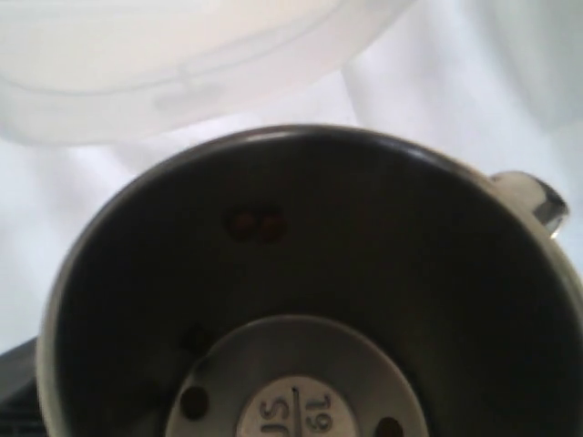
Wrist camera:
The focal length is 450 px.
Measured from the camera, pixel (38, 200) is 20.1 inches away.
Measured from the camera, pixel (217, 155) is 3.9 inches away.
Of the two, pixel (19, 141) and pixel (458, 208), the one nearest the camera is pixel (458, 208).
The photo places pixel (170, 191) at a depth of 3.9 inches.
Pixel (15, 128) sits 20.2 inches from the camera.
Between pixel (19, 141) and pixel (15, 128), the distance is 0.6 inches.
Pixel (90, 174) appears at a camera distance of 20.2 inches.
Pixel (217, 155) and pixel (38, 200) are 19.2 inches apart.
